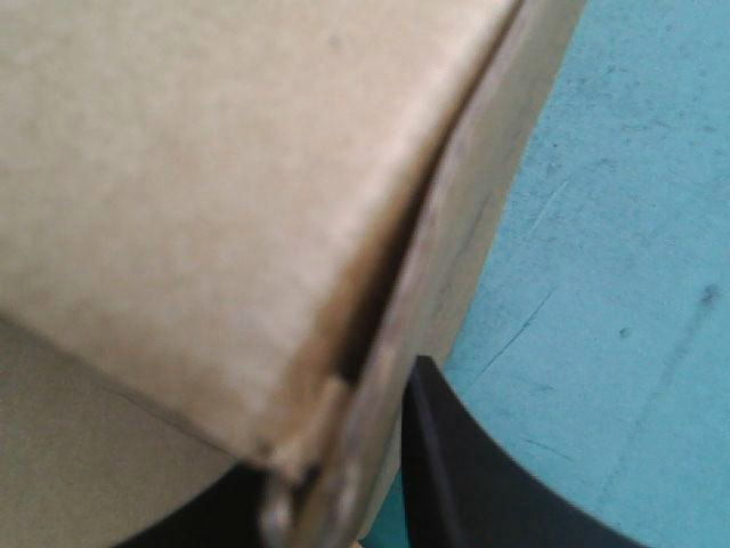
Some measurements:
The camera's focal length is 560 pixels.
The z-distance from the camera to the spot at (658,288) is 23 centimetres.
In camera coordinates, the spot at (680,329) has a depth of 23 centimetres.
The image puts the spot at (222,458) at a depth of 22 centimetres.
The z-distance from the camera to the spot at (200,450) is 22 centimetres.
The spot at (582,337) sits 23 centimetres from the camera.
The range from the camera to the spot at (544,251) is 24 centimetres.
